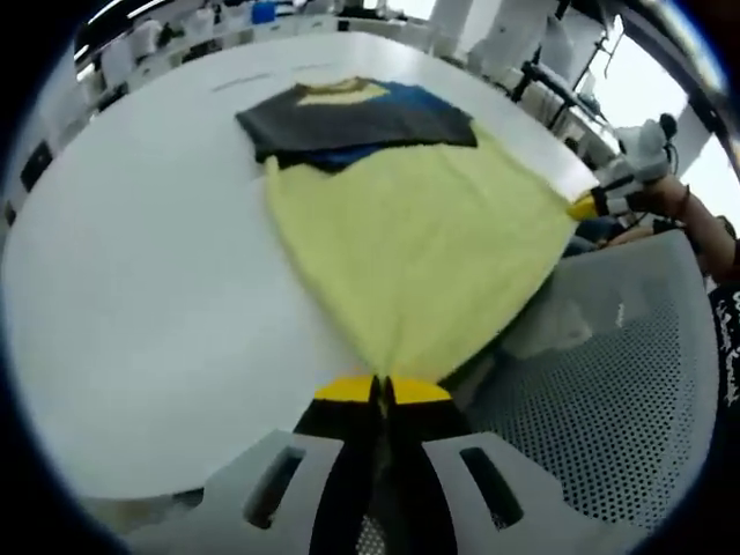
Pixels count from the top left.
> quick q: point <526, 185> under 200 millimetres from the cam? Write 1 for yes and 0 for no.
0
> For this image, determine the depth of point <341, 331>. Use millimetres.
Its depth is about 151 millimetres.
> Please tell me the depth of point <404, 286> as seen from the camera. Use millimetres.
160 millimetres.
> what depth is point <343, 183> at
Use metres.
Looks like 0.202 metres.
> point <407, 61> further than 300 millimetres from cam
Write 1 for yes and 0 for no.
1
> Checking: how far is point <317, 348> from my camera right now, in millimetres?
I'd say 144 millimetres.
